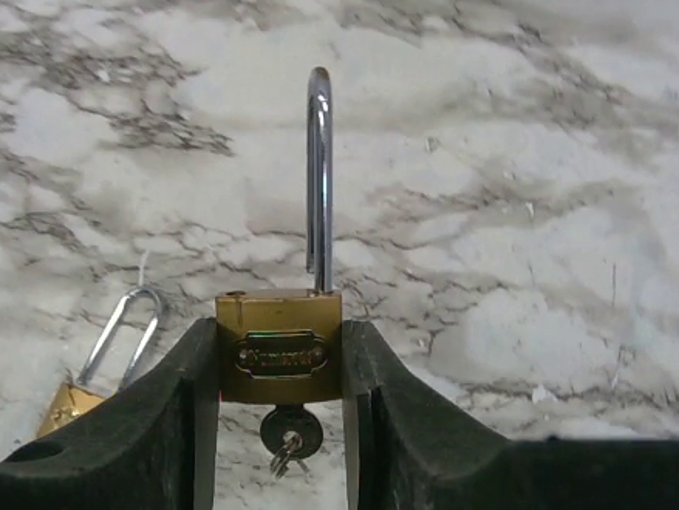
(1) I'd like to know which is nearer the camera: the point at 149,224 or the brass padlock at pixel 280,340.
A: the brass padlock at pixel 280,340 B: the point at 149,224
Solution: A
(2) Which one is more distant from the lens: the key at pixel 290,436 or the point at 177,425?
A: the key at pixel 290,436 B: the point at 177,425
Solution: A
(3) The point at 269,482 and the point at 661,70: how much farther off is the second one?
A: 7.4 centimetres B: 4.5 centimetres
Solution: A
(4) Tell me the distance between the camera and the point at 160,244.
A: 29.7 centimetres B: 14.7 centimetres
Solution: A
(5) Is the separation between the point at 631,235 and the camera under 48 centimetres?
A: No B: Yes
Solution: B
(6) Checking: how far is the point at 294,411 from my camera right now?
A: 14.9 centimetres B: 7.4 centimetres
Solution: A
